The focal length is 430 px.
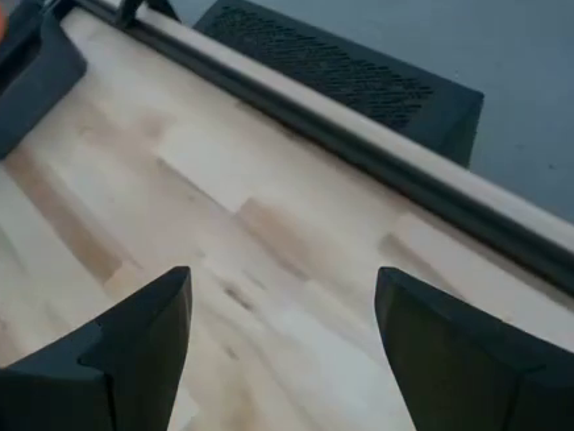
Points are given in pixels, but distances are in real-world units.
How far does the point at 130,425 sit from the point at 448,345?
0.179ft

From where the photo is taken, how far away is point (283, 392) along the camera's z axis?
0.310 metres

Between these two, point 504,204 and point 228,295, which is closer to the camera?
point 504,204

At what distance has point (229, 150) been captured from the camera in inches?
16.25

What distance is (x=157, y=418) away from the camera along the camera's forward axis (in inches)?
3.06

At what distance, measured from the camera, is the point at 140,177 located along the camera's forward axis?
0.428m

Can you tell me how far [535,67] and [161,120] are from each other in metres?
1.244

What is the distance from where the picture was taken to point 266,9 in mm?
878

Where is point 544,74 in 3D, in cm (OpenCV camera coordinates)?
(73.2, -40.4, 128.4)

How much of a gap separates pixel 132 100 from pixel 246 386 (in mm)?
339

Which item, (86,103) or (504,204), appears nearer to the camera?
(504,204)

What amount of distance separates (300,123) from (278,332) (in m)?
0.186

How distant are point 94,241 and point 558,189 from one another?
114.8cm

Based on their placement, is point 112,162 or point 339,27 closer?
point 112,162

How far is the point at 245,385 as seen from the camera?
12.55 inches

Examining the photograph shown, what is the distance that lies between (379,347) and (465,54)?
4.333 ft

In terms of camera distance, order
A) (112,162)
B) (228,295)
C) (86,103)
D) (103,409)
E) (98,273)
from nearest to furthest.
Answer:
(103,409) → (228,295) → (98,273) → (112,162) → (86,103)

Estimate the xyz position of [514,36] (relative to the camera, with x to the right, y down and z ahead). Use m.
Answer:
(0.689, -0.547, 1.362)

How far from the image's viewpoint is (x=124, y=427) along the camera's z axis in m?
0.062

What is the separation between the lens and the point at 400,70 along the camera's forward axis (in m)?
0.732

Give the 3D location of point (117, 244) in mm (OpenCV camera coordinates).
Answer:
(-164, 28, 401)

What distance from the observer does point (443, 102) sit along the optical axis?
2.253 ft

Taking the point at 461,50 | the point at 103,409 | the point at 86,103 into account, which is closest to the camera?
the point at 103,409
